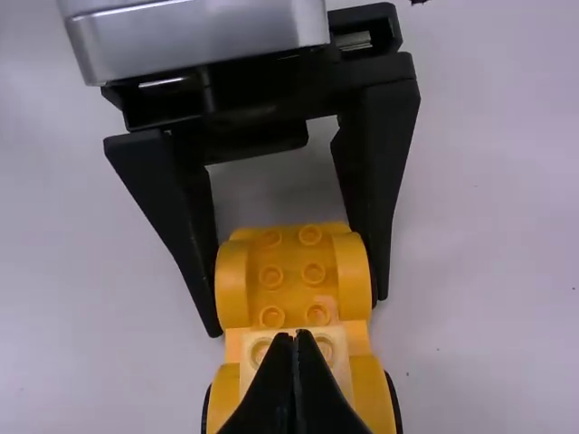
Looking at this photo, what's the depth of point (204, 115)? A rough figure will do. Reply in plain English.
The camera is separated from point (204, 115) by 11 centimetres.
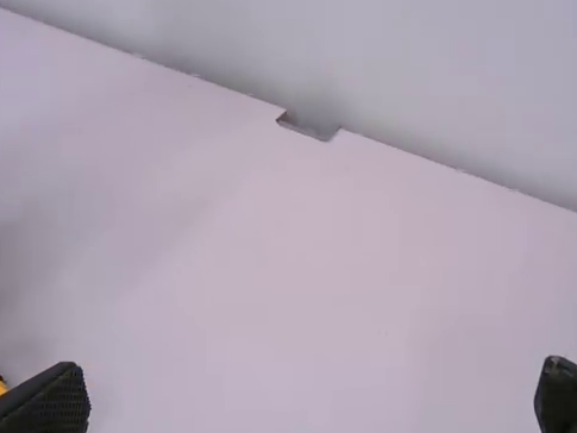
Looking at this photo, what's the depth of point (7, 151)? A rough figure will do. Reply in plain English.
The camera is separated from point (7, 151) by 45 centimetres.
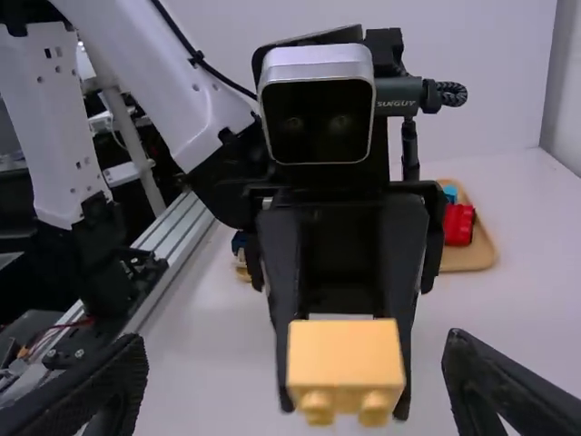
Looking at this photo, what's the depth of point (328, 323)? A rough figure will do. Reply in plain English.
The camera is separated from point (328, 323) by 11 centimetres.
